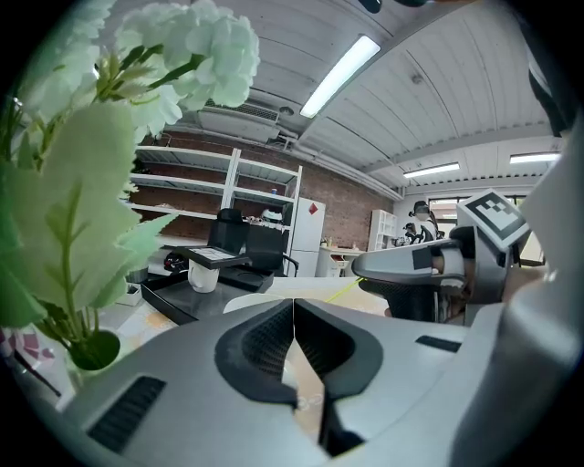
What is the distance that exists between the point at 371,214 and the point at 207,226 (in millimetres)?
3983

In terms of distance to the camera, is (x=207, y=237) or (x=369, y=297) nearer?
(x=369, y=297)

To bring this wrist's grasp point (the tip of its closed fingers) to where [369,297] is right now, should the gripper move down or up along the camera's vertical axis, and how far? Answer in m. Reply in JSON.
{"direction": "down", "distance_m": 0.176}

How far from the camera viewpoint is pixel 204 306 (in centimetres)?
24.2

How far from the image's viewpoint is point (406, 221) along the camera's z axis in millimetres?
3487

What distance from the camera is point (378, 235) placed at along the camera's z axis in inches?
130.49

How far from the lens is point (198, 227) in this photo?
80.58 inches

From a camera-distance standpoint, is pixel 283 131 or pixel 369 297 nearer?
pixel 369 297

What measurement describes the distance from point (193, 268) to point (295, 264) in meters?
1.249

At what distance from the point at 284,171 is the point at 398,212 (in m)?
3.989

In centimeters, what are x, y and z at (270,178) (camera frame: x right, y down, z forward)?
(-37.8, -97.0, 234.9)

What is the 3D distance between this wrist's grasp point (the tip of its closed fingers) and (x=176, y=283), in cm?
37.6

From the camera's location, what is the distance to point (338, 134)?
2165 mm

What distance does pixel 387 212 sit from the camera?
3.369 metres

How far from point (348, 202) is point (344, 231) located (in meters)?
0.733

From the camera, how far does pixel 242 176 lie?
2.281m

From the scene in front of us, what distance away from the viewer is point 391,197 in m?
3.689

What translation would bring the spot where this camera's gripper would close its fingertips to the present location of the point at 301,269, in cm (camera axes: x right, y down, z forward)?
(15.2, 54.9, 207.2)

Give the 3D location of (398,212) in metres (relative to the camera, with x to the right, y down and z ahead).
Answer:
(3.432, -0.659, 3.771)

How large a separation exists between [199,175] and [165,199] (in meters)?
0.713

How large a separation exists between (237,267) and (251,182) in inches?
87.14

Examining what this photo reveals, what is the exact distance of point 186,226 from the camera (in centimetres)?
196.2

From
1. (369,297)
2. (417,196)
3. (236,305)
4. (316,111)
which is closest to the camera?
(236,305)

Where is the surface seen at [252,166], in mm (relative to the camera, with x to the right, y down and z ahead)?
(-575, -966, 1858)

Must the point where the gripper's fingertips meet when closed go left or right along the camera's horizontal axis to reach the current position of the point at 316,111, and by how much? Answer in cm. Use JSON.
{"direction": "right", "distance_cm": 29.2}

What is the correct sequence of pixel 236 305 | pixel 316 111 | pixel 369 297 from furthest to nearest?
pixel 316 111
pixel 369 297
pixel 236 305

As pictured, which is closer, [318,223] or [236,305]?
[236,305]
